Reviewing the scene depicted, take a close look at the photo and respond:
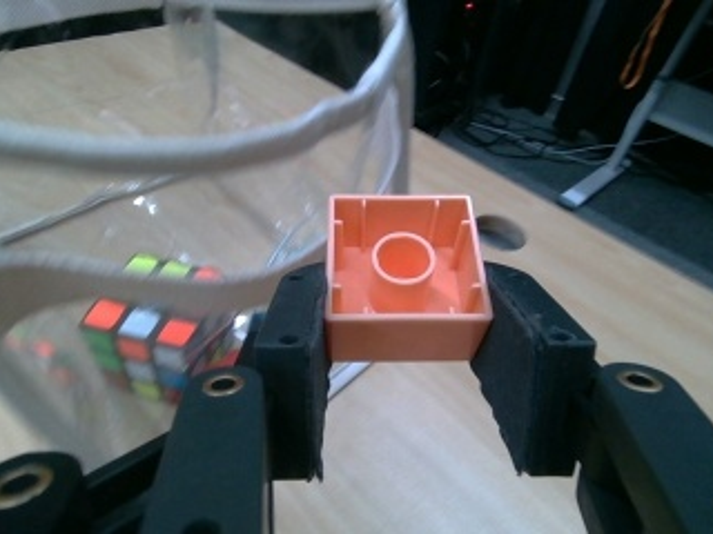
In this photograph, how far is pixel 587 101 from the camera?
1860 mm

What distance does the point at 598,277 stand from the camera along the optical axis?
0.402 m

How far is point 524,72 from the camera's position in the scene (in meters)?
2.033

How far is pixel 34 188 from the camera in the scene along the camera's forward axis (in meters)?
0.386

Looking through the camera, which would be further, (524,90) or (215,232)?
(524,90)

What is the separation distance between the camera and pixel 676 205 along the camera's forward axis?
66.83 inches

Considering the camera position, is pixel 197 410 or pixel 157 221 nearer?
pixel 197 410

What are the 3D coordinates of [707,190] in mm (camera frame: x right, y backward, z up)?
(1293, -1756, 283)

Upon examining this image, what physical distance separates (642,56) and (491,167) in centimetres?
57.7

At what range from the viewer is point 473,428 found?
0.936 ft

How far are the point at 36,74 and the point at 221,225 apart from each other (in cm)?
32.3

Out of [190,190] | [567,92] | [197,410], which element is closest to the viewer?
[197,410]

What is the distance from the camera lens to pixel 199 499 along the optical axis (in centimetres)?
4.9

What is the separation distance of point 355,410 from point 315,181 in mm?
231

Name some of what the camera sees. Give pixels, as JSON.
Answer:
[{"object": "orange brick", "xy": [404, 277]}]

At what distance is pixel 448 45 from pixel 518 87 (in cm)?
49.8

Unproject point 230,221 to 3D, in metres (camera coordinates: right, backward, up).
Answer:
(-0.100, -0.388, 0.036)

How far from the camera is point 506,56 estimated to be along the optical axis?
6.541 feet
